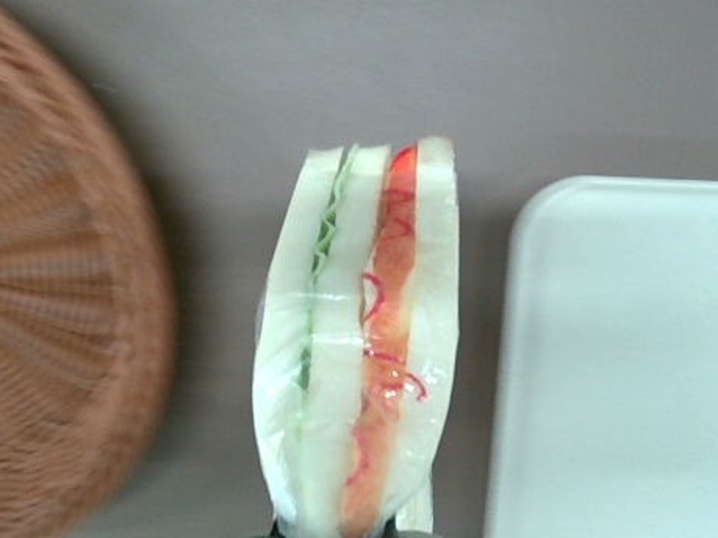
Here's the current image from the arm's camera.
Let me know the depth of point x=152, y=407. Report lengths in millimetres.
280

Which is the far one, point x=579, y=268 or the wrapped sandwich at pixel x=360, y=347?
point x=579, y=268

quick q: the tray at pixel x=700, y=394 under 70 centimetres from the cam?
yep

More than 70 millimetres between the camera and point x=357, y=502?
yep

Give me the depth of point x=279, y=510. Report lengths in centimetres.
12.5

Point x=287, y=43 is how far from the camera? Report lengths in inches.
11.5

